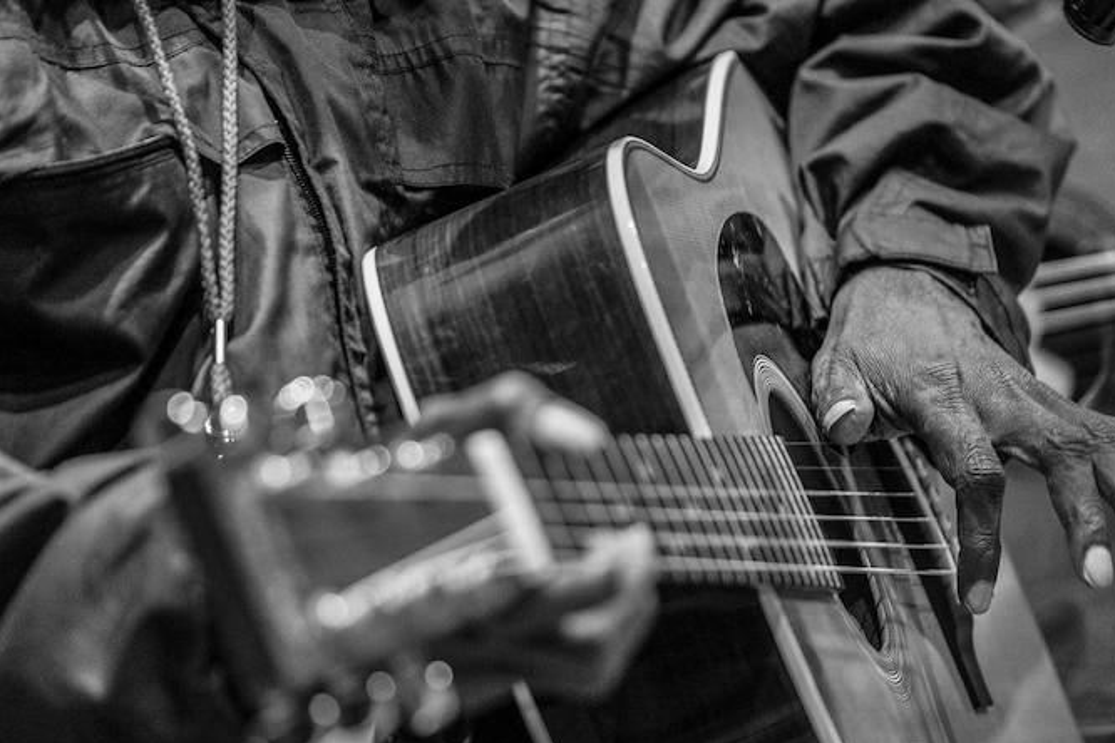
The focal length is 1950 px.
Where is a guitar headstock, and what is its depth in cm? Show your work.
Location: (342, 559)
Endpoints: (168, 409), (452, 633)
Apparent size = sqrt((452 - 168)**2 + (633 - 409)**2) = 362 px
Real size ~ 13.0 cm
Depth = focal length * real size / apparent size = 1950 * 13.0 / 362 = 70.0 cm
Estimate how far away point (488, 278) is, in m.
0.961
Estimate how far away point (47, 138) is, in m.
0.952
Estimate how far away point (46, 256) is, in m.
0.963
